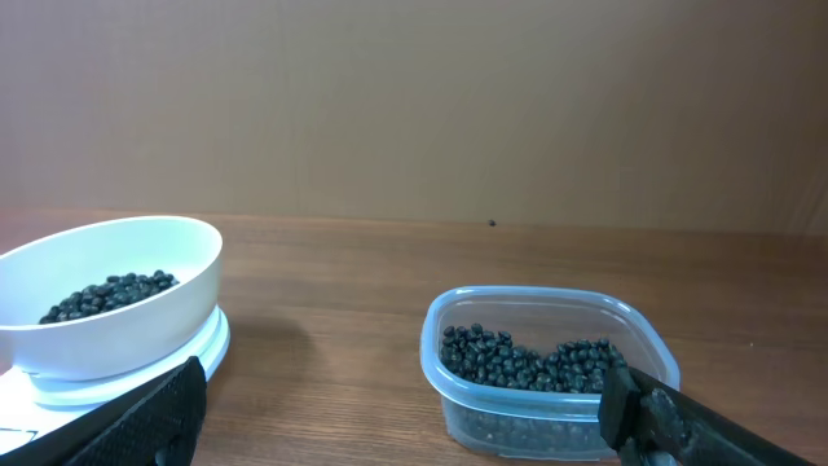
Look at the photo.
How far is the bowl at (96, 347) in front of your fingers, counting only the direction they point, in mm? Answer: 137 millimetres
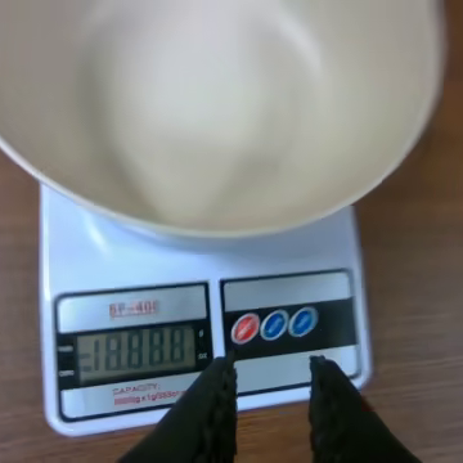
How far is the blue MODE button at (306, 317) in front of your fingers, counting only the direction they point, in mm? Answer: 97 millimetres
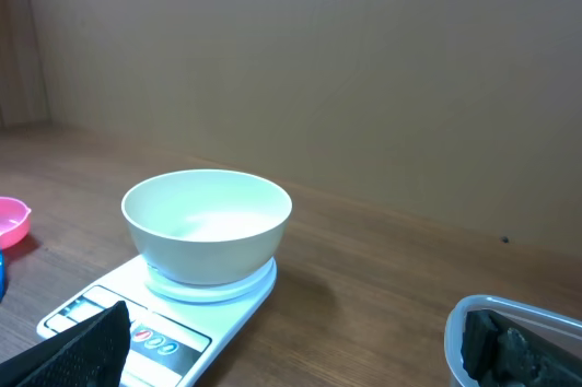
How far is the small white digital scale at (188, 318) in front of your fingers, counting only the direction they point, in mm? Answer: 171 millimetres
